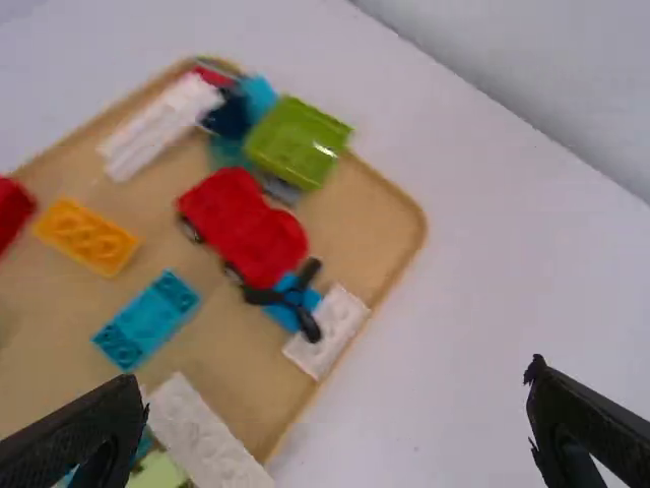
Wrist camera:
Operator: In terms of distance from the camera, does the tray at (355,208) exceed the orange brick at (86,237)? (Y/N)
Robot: Y.
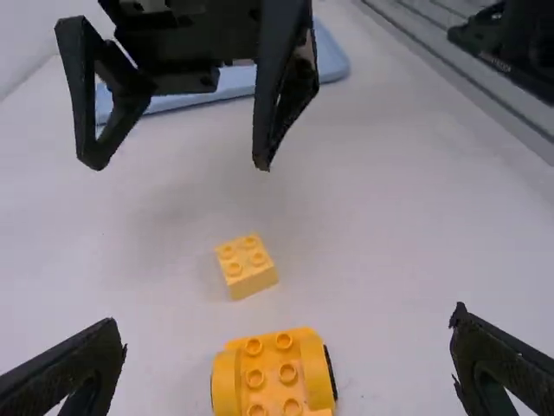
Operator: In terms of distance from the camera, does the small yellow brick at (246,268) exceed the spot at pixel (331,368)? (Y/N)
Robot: Y.
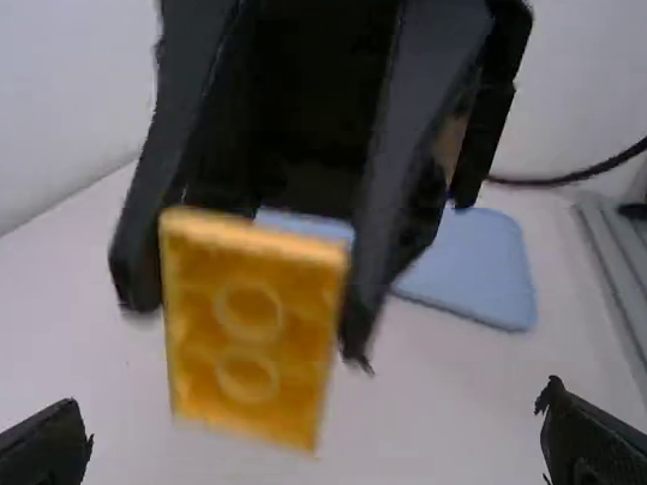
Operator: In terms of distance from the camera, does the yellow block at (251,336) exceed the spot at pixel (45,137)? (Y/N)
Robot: N.
